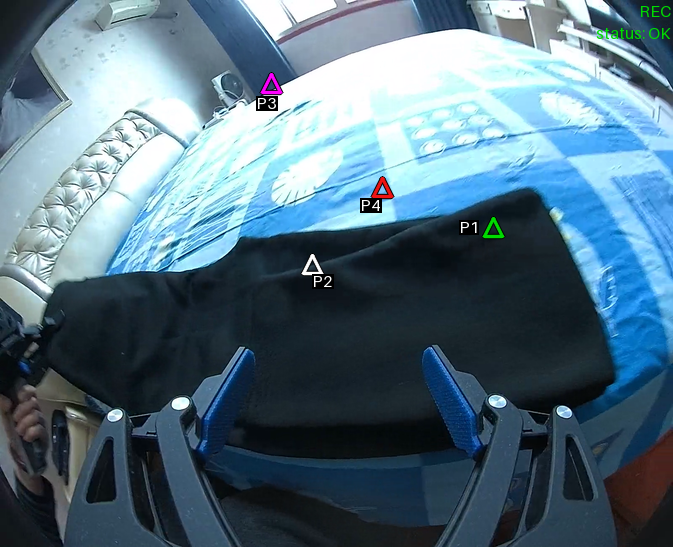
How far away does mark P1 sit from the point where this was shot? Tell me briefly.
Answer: Roughly 15.4 cm.
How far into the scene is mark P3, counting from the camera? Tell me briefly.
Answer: Close to 215.8 cm.
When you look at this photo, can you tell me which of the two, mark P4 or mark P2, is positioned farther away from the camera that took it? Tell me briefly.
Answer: mark P4
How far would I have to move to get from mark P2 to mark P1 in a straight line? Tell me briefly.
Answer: I'd say 15.5 cm.
